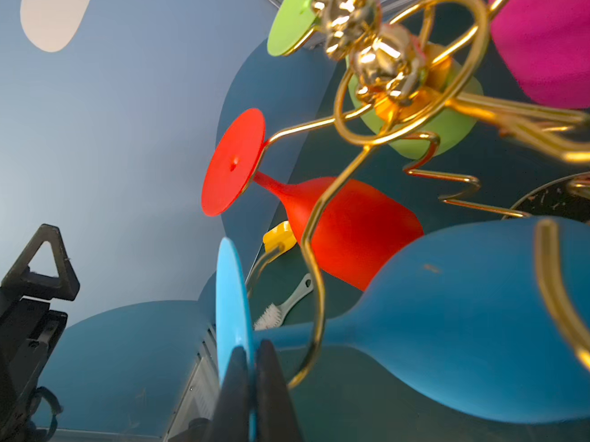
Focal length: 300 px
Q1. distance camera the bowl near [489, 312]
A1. From the lens, the bowl near [489, 312] is about 12.1 cm away.

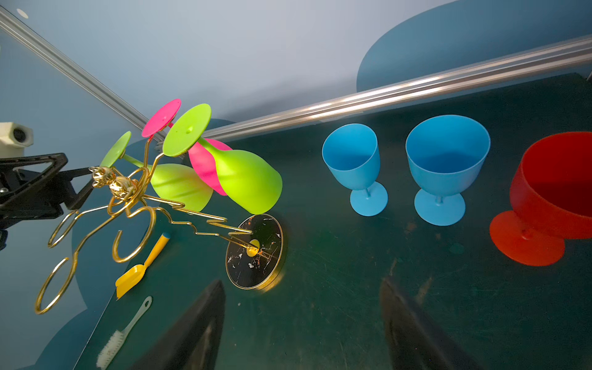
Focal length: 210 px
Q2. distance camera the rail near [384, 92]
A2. From the lens, the rail near [384, 92] is about 45.9 cm away.

